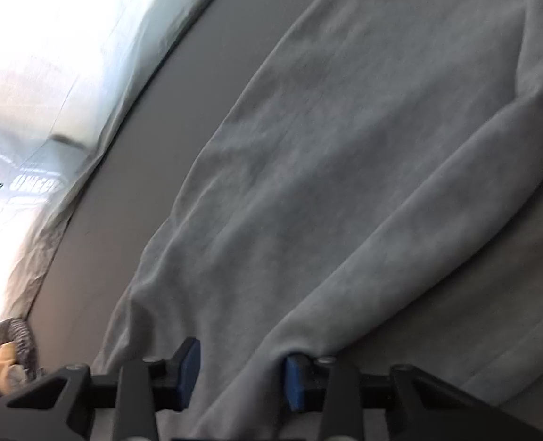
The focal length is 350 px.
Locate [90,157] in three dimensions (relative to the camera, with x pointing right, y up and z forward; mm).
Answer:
(-264, 100, 464)

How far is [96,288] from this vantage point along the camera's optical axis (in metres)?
0.38

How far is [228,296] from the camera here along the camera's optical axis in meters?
0.22

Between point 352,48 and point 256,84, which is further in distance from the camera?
point 256,84

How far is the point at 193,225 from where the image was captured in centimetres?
24.4

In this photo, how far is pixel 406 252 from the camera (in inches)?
4.83

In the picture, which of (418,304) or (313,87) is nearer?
(418,304)

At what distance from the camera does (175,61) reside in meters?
0.38

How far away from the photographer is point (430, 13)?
16.9 centimetres

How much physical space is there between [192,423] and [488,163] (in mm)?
232

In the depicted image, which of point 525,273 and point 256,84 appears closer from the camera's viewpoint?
point 525,273

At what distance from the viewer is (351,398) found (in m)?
0.07

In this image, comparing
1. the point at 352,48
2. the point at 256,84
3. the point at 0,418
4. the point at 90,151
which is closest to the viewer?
the point at 0,418

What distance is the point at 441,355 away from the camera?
130mm

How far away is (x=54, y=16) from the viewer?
0.29 meters

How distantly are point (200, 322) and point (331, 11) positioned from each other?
24.2 cm

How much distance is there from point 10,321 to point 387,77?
87.3 cm

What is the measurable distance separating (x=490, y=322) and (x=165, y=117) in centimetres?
34.7

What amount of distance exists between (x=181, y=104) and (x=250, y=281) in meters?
0.22

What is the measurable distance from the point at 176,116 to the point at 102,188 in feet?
0.57

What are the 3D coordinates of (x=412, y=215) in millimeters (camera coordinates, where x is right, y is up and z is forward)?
(53, 3, 125)

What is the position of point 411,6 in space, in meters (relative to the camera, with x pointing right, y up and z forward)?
(0.090, 0.137, 0.179)

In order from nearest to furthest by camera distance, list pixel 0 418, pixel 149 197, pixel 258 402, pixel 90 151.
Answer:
pixel 0 418 < pixel 258 402 < pixel 149 197 < pixel 90 151
